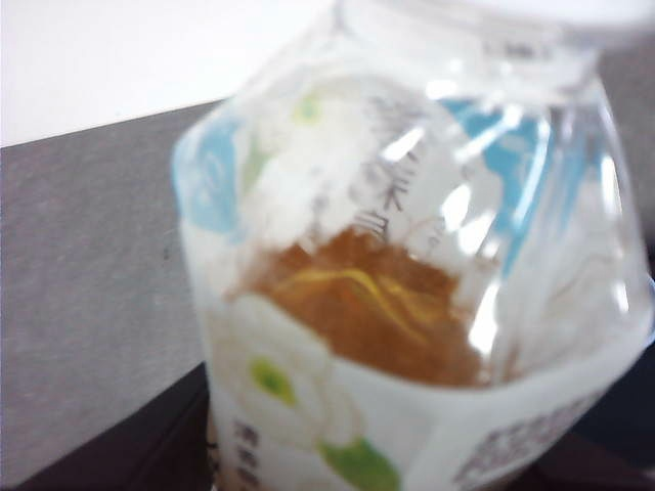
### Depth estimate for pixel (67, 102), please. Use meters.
Approximately 0.629 m.

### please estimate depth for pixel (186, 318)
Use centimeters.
The depth is 44.1 cm.

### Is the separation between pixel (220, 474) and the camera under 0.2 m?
yes

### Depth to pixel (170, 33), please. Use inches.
Around 23.2 in.

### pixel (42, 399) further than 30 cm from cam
yes

